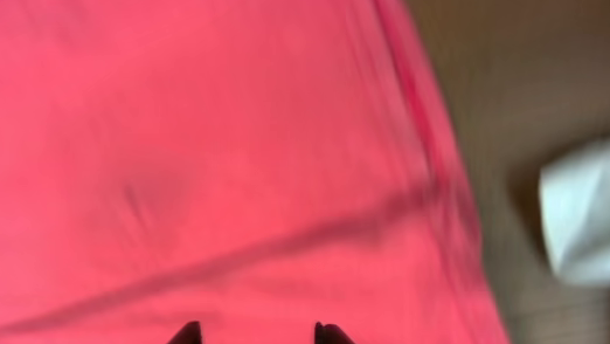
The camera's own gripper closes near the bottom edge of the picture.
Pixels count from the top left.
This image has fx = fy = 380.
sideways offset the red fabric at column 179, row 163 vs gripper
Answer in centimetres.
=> 5 centimeters left, approximately.
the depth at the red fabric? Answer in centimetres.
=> It's 21 centimeters away.
